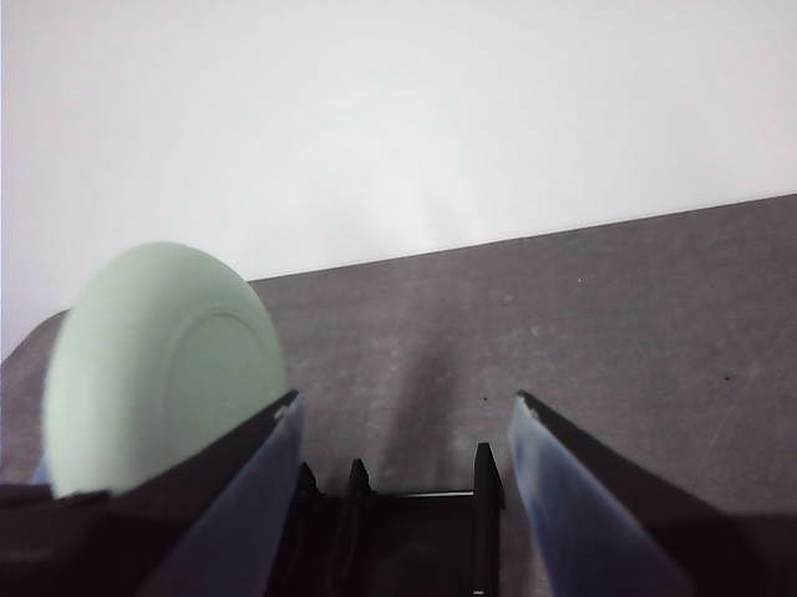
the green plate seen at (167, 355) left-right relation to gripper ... left
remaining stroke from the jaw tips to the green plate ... 15.0 cm
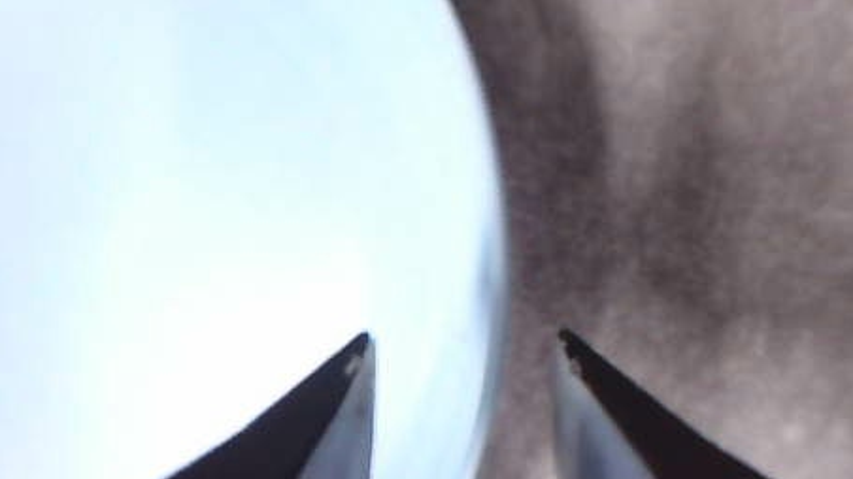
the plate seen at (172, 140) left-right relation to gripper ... left
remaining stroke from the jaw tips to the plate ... 7.1 cm
